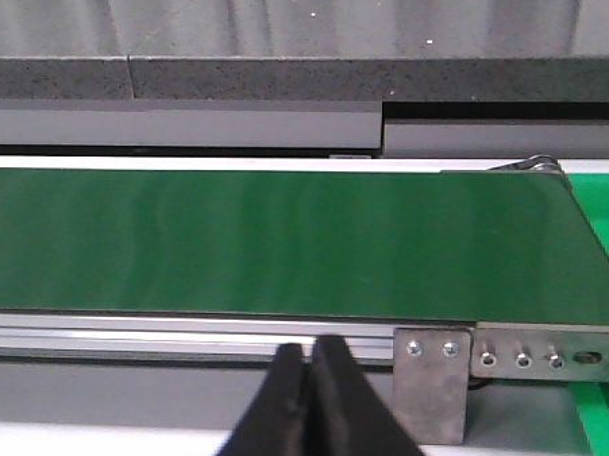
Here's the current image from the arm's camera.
Question: The conveyor located at (x=227, y=238) is how far from the camera? (in cm)
Answer: Looks like 35.9 cm.

Question: Is it the case that the point at (x=585, y=387) is closer to the camera than the point at (x=238, y=130)?
Answer: Yes.

Question: When you look at this photo, can you tell me which of the two, the point at (x=467, y=432) or the point at (x=292, y=136), is positioned farther away from the camera that took it?
Answer: The point at (x=292, y=136), it's more distant.

Question: What distance separates the point at (x=585, y=273) from the camera? (in cm)
Answer: 32.3 cm or so.

Question: depth from camera for the point at (x=20, y=217)
(in cm)
Answer: 38.4 cm.

